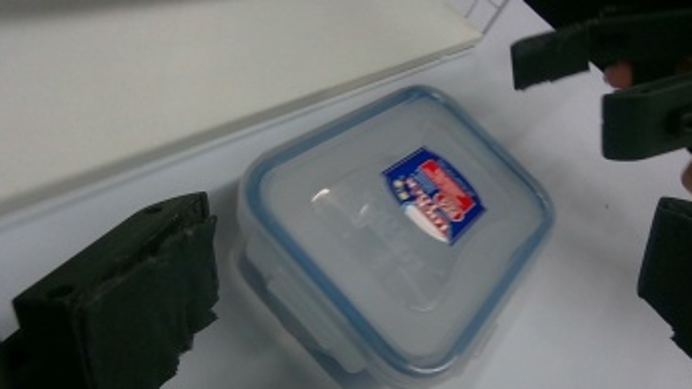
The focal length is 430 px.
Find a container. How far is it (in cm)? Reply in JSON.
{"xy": [393, 212], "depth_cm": 15.4}
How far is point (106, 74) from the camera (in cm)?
17.8
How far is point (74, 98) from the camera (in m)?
0.166
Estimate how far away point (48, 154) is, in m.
0.150
